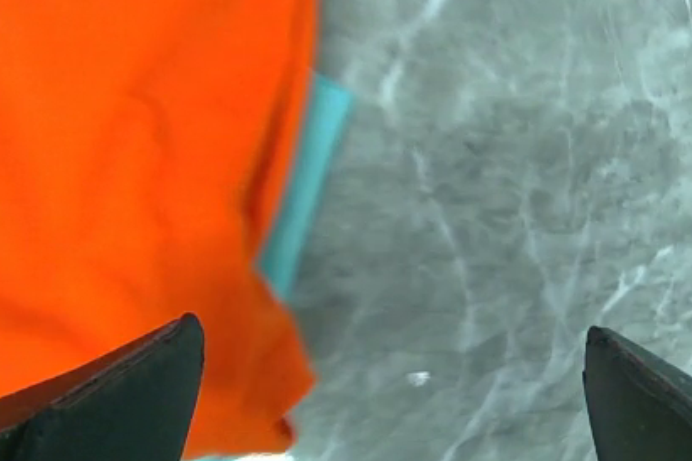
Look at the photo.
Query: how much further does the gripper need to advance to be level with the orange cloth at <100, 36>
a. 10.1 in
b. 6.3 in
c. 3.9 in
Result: c
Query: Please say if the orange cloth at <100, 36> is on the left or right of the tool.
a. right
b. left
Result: b
